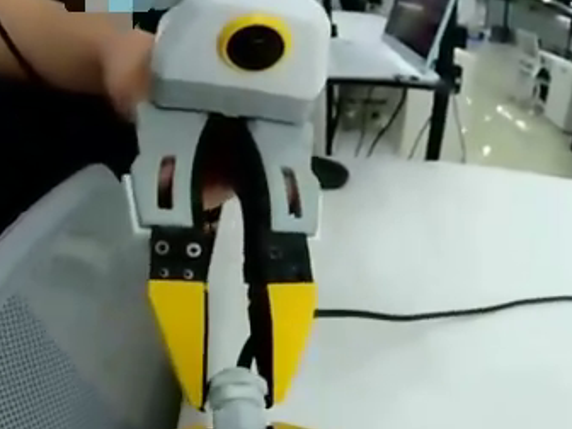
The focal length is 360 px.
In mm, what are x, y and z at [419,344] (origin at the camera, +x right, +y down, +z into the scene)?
(131, 118, 311)

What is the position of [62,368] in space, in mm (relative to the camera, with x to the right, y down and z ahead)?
(-158, 109, 204)

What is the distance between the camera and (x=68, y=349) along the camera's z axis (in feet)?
0.705

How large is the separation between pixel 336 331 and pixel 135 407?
7.58 inches

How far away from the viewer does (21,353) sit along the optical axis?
181mm

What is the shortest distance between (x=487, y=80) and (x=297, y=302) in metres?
5.263

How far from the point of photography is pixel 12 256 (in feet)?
0.640

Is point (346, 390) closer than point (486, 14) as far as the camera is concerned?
Yes

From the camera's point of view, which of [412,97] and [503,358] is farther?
[412,97]

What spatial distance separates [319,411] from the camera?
25.8 centimetres

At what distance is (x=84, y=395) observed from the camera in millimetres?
210

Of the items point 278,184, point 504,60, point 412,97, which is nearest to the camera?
point 278,184

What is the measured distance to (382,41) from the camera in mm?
746

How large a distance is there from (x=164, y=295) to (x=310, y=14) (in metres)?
0.120

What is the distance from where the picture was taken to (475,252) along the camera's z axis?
416 millimetres

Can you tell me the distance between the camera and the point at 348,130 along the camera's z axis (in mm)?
2542

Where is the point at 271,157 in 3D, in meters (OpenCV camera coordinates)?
(-0.006, -0.026, 0.163)

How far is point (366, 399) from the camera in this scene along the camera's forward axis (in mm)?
267

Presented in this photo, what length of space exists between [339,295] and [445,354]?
0.124 m

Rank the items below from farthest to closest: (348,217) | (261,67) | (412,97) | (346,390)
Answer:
(412,97) > (348,217) > (346,390) > (261,67)

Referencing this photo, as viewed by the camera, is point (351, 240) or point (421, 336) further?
point (351, 240)

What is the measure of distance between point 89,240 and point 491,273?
1.424 ft

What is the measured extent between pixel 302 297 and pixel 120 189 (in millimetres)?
225
